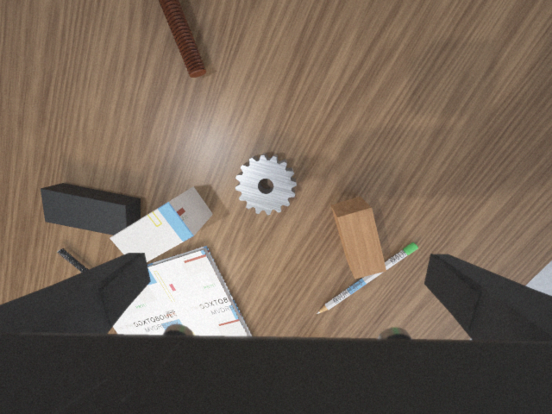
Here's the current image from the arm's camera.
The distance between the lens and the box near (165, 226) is 21 cm.
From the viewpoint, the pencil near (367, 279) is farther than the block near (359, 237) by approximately 5 cm.
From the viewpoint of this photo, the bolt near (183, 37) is 19 cm away.
